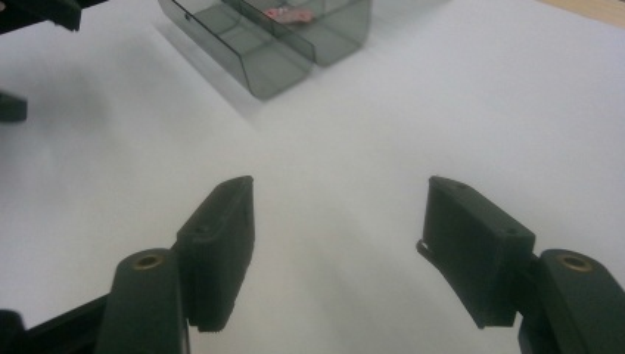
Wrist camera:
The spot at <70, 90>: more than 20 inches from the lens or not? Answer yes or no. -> no
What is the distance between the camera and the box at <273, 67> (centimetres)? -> Close to 23.9 centimetres.
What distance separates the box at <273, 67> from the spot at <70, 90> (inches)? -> Roughly 7.8 inches.
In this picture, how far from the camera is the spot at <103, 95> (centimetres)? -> Estimated at 28.1 centimetres.
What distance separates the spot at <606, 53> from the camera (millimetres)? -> It's about 254 millimetres away.
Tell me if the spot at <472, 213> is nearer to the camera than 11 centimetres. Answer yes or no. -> yes
